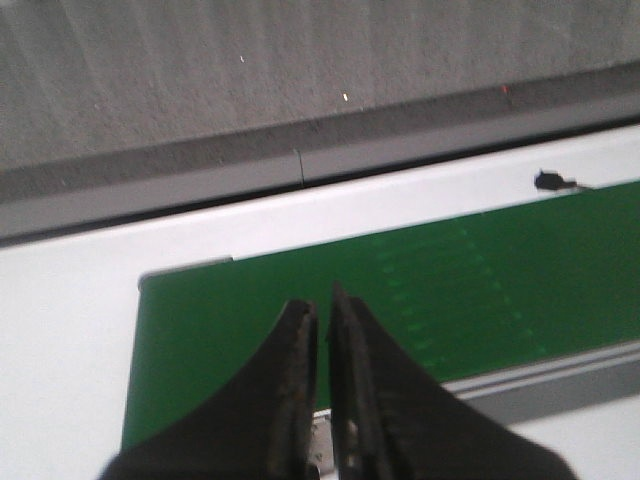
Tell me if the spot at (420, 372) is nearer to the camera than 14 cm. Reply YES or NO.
YES
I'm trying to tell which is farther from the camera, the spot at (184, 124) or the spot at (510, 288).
My answer is the spot at (184, 124).
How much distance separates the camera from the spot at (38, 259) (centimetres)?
That's 54.6 cm.
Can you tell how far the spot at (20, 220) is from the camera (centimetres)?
I'd estimate 55.6 cm.
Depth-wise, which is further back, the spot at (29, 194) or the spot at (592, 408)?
The farther one is the spot at (29, 194).
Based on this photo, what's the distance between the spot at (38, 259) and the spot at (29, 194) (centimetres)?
roughly 7.2 cm
